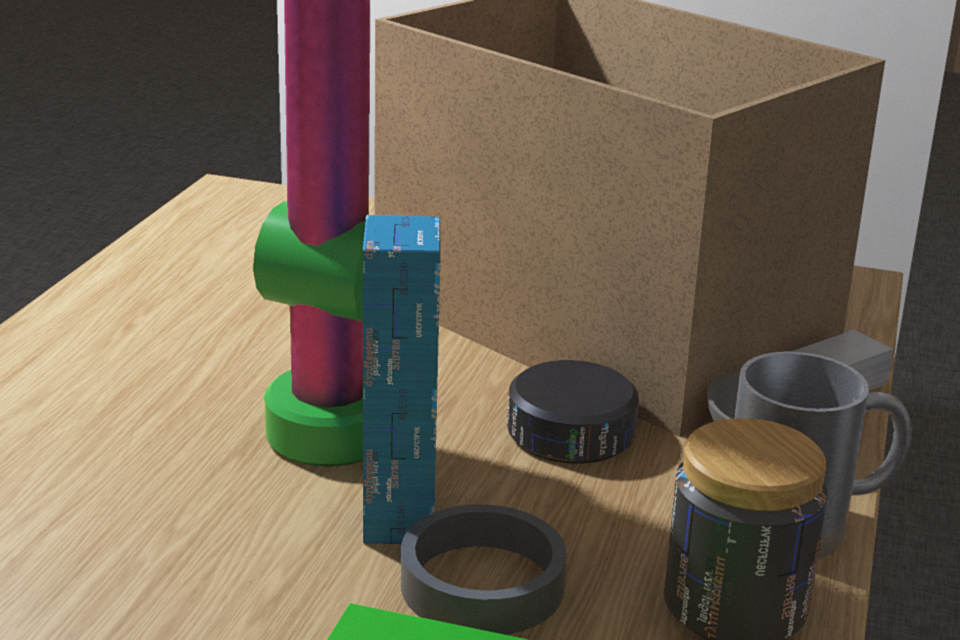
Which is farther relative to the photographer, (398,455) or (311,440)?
(311,440)

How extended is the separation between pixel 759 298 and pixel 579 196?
141mm

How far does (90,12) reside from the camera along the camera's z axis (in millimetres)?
4567

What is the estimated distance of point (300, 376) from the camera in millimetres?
942

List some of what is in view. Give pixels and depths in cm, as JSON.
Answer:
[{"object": "can", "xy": [572, 411], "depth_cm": 95.0}]

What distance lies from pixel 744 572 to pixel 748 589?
0.035 ft

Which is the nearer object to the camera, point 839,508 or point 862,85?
point 839,508

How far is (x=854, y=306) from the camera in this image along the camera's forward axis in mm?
1192

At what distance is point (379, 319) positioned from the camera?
2.653ft

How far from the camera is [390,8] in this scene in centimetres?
150.4

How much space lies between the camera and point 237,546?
865mm

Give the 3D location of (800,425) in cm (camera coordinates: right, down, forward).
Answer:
(17.8, 5.8, 83.2)

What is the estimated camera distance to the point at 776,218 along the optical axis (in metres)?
0.994

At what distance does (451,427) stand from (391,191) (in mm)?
219

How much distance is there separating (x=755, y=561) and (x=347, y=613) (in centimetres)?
21.1

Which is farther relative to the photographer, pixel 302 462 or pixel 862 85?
pixel 862 85

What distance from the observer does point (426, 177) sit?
109.6cm

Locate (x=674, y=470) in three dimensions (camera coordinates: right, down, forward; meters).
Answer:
(0.124, 0.096, 0.957)
